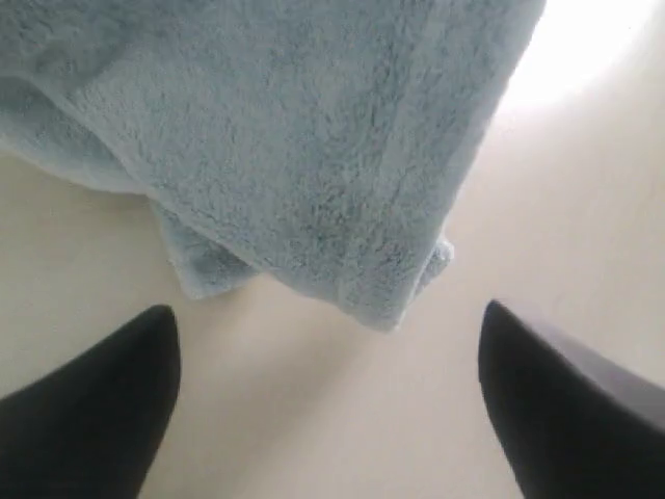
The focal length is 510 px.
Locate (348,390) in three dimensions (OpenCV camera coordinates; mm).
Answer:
(7, 64, 199)

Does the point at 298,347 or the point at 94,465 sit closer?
the point at 94,465

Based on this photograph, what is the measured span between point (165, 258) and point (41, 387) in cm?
10.9

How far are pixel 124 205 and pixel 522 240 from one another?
0.656ft

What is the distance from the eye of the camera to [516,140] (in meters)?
0.31

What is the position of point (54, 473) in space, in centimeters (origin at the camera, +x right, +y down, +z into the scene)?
(-3.3, 3.0, 6.3)

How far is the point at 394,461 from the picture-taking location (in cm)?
19.7

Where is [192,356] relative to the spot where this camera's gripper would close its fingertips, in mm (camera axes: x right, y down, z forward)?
(-49, 13, 58)

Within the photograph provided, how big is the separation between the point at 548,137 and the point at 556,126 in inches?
0.62

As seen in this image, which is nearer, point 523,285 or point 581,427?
point 581,427

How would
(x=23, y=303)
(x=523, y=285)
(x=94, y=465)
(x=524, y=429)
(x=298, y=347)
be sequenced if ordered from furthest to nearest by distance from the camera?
(x=523, y=285)
(x=298, y=347)
(x=23, y=303)
(x=524, y=429)
(x=94, y=465)

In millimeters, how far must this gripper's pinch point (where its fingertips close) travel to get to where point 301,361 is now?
79

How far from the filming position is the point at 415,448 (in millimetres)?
203

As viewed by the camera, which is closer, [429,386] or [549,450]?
[549,450]

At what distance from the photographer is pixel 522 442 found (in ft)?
0.31

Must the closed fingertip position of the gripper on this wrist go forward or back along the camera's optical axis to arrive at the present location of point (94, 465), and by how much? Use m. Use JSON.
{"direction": "back", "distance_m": 0.046}

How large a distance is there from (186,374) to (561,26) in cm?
38.6

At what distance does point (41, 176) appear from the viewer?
6.91 inches

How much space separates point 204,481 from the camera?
0.545ft

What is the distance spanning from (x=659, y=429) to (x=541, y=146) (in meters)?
0.28

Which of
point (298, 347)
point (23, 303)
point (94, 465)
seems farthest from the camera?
point (298, 347)

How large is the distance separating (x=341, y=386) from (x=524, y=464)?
0.11 metres

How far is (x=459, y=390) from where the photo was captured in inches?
8.75

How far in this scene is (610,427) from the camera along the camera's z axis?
6.8 cm

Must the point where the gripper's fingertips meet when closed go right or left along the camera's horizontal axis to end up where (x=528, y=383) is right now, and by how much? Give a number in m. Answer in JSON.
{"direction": "right", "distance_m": 0.034}

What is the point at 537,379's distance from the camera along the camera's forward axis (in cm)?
8.9

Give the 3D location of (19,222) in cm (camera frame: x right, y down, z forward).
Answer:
(-10.0, -0.1, 16.7)
